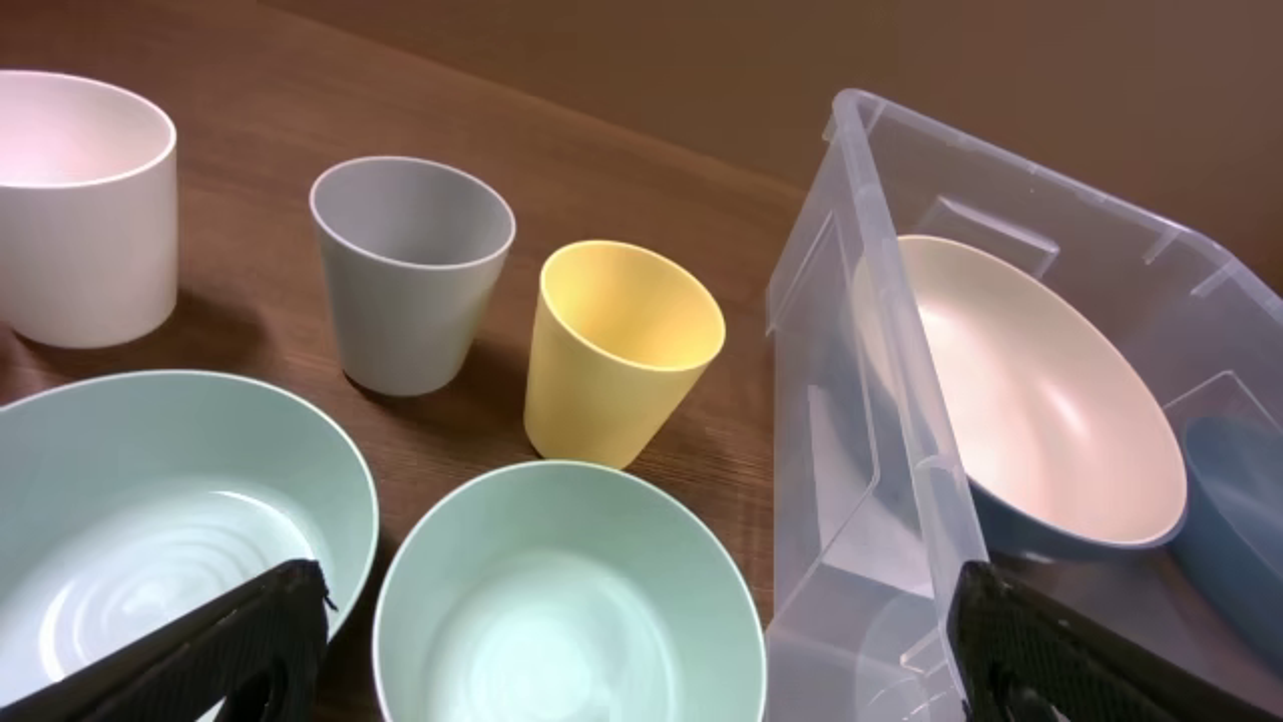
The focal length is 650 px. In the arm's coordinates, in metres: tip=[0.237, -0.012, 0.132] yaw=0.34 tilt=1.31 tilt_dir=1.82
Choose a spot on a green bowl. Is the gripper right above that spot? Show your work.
Green bowl: pixel (568, 614)
Spot straight below the gripper: below the image
Offset right in the image ≈ 0.020 m
Offset up in the image ≈ 0.069 m
Image right, in the arm's axes = (cos(yaw), sin(yaw)) = (cos(0.34), sin(0.34)) = (0.943, 0.333)
Image up, in the arm's axes = (-sin(yaw), cos(yaw)) = (-0.333, 0.943)
Move = offset right × image right + offset up × image up = 0.020 × (0.943, 0.333) + 0.069 × (-0.333, 0.943) = (-0.004, 0.072) m
Target = tip + move = (0.237, -0.012) + (-0.004, 0.072) = (0.233, 0.060) m
Length of the move = √((-0.004)² + 0.072²) = 0.072 m
Lined up (within 0.02 m)? 0.072 ≥ 0.02, so no
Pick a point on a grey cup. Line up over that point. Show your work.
Grey cup: pixel (415, 227)
Spot straight below the gripper: below the image
Offset right in the image ≈ -0.077 m
Offset up in the image ≈ 0.211 m
Image right, in the arm's axes = (cos(yaw), sin(yaw)) = (cos(0.34), sin(0.34)) = (0.943, 0.333)
Image up, in the arm's axes = (-sin(yaw), cos(yaw)) = (-0.333, 0.943)
Move = offset right × image right + offset up × image up = -0.077 × (0.943, 0.333) + 0.211 × (-0.333, 0.943) = (-0.143, 0.173) m
Target = tip + move = (0.237, -0.012) + (-0.143, 0.173) = (0.094, 0.161) m
Length of the move = √((-0.143)² + 0.173²) = 0.224 m
Already lined up (within 0.02 m)? 0.224 ≥ 0.02, so no
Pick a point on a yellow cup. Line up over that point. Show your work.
Yellow cup: pixel (630, 327)
Spot straight below the gripper: below the image
Offset right in the image ≈ 0.027 m
Offset up in the image ≈ 0.187 m
Image right, in the arm's axes = (cos(yaw), sin(yaw)) = (cos(0.34), sin(0.34)) = (0.943, 0.333)
Image up, in the arm's axes = (-sin(yaw), cos(yaw)) = (-0.333, 0.943)
Move = offset right × image right + offset up × image up = 0.027 × (0.943, 0.333) + 0.187 × (-0.333, 0.943) = (-0.037, 0.185) m
Target = tip + move = (0.237, -0.012) + (-0.037, 0.185) = (0.200, 0.173) m
Length of the move = √((-0.037)² + 0.185²) = 0.189 m
Already lined up (within 0.02 m)? 0.189 ≥ 0.02, so no
